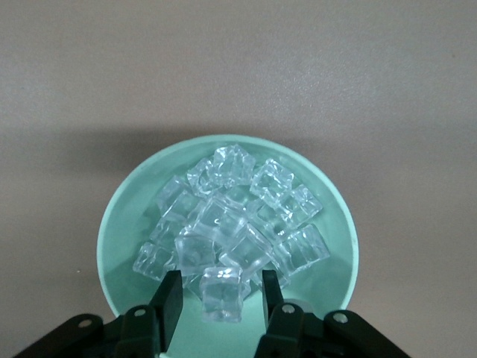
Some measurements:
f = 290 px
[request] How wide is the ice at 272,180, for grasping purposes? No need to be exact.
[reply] 0.02 meters.
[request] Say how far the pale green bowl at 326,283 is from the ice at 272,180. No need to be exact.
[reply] 0.06 meters.
